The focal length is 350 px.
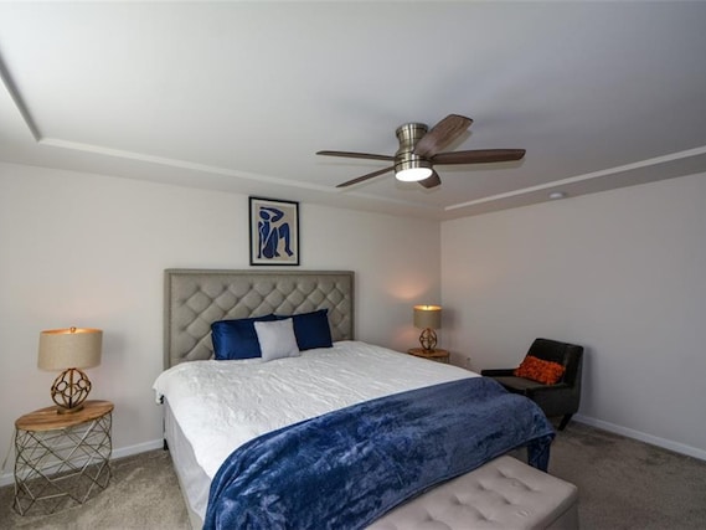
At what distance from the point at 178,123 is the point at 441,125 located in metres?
1.56

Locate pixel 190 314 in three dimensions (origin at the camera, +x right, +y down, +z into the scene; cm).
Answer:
(-149, 46, 317)

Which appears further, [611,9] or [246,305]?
[246,305]

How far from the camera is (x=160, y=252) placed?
3.14 metres

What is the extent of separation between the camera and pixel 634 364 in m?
3.35

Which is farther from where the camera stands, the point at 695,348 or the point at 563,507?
the point at 695,348

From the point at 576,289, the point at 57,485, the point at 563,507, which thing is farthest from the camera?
the point at 576,289

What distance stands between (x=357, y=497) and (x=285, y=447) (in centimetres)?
37

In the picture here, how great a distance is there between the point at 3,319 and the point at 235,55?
8.70ft

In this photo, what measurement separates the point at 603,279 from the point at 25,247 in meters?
5.12

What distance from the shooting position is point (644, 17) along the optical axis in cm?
131

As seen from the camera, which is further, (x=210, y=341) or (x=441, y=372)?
(x=210, y=341)

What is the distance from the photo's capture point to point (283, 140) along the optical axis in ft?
7.81

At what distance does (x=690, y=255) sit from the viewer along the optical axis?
3.05 metres

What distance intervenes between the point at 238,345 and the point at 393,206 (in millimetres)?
2389

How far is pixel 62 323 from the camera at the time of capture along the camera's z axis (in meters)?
2.72

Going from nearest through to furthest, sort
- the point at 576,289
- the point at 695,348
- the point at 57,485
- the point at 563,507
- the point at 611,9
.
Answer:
the point at 611,9
the point at 563,507
the point at 57,485
the point at 695,348
the point at 576,289

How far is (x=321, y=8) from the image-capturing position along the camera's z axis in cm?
123

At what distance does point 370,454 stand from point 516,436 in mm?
1039

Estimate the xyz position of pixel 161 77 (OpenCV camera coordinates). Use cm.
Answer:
(-90, -88, 163)

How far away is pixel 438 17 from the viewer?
1.29 m

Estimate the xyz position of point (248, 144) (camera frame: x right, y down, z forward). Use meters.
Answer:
(-0.73, -0.84, 2.44)

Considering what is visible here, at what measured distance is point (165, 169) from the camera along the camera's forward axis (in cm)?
278
